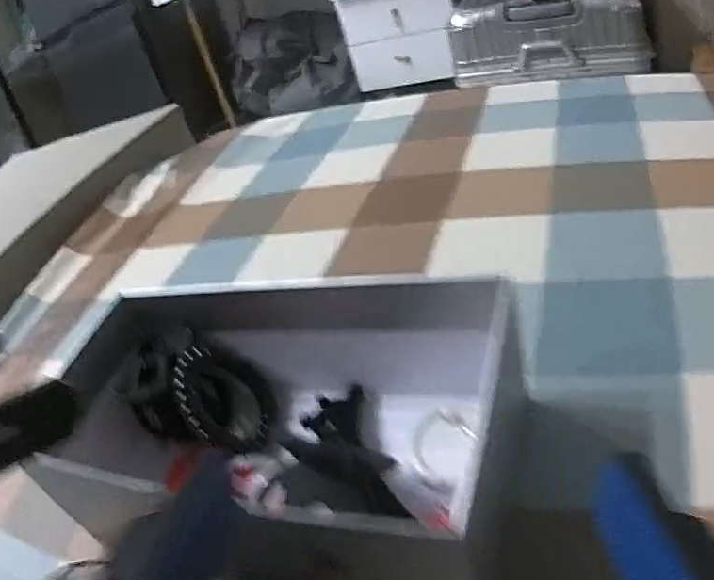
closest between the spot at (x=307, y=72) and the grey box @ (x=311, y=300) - The grey box @ (x=311, y=300)
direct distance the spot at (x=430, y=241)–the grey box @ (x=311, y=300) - 0.130 m
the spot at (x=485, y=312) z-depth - 0.200 m
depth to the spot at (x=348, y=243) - 0.363 m
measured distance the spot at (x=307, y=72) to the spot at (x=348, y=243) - 1.699 m
